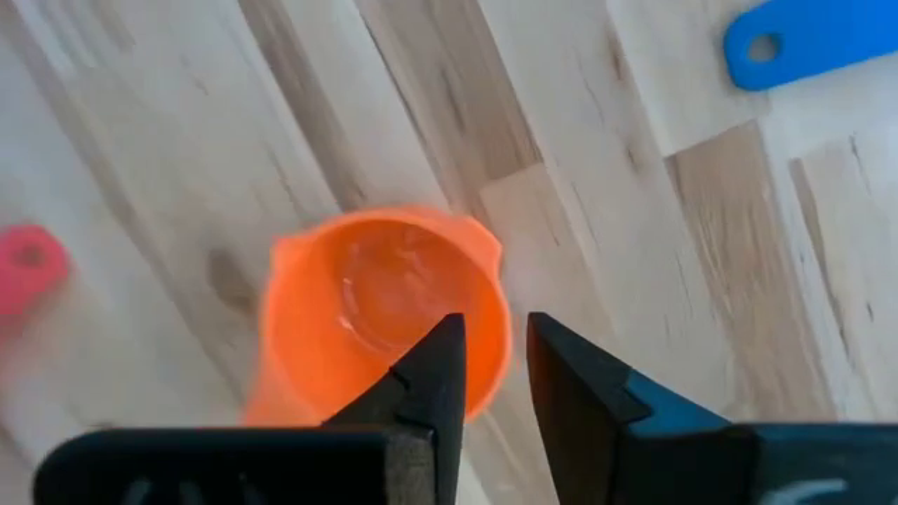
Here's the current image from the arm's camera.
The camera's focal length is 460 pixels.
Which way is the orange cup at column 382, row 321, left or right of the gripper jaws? left
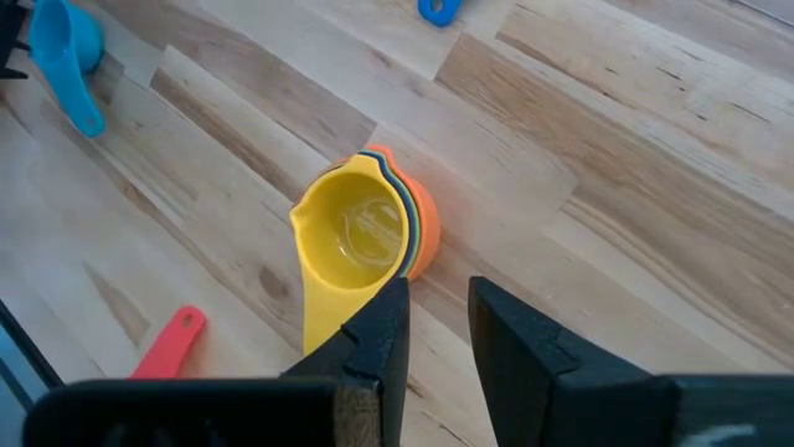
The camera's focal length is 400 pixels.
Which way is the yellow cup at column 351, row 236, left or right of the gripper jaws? left
